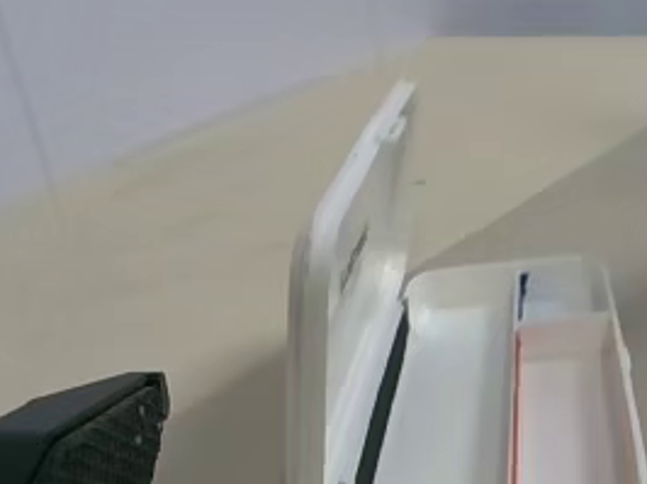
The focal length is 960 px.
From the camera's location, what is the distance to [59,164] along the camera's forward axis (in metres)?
0.81

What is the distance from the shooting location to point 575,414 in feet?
1.11

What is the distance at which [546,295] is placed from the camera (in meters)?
0.41

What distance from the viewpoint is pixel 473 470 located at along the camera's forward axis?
0.32m

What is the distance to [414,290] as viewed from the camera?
418 millimetres

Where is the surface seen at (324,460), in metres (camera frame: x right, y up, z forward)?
(0.000, -0.058, 0.252)

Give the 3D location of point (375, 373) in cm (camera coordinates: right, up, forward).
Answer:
(1.9, -4.7, 34.2)

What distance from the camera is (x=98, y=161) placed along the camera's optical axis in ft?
2.71

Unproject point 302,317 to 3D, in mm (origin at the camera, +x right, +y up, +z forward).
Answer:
(-5, -19, 236)

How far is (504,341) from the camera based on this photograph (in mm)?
393

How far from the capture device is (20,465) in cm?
7.4

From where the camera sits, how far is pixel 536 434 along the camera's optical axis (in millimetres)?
331
